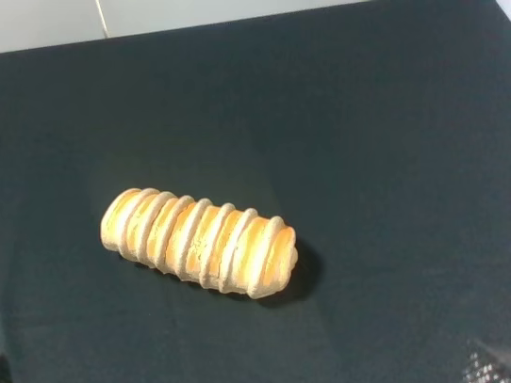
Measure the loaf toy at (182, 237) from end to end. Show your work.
True size ~ 14.6 cm
Endpoints: (102, 218), (294, 264)
Size in pixels = sqrt((294 - 102)**2 + (264 - 218)**2) = 197 px
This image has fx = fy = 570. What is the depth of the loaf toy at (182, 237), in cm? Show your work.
Distance = focal length * true size / size in pixels = 570 * 14.6 / 197 = 42.2 cm
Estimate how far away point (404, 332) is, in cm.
39.1
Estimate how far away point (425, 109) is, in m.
0.53
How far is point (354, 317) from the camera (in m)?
0.40
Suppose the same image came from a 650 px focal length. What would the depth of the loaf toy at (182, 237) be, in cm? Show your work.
Distance = focal length * true size / size in pixels = 650 * 14.6 / 197 = 48.2 cm
